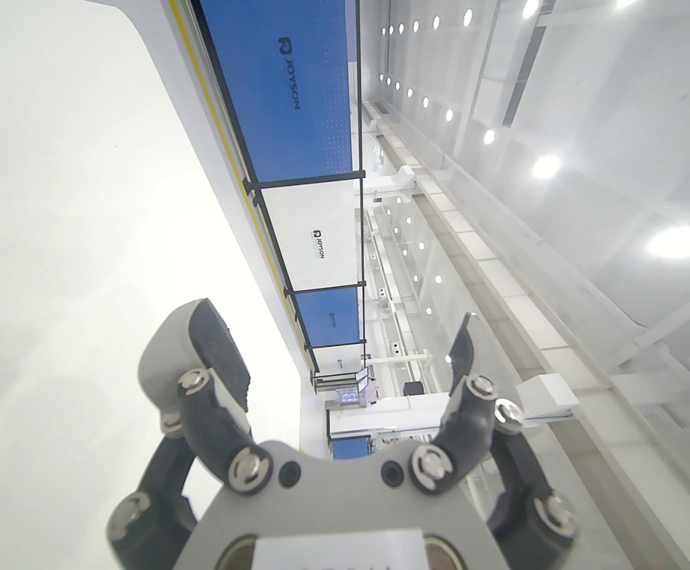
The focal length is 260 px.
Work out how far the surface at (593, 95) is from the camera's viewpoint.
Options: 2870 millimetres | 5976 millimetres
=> 2870 millimetres
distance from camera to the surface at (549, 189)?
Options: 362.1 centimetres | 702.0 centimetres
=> 362.1 centimetres
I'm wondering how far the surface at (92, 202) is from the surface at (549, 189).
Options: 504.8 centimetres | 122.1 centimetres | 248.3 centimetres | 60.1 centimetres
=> 504.8 centimetres
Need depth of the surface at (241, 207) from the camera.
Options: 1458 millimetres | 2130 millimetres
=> 2130 millimetres
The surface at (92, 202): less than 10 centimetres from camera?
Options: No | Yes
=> No
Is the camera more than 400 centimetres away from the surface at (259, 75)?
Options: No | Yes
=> No
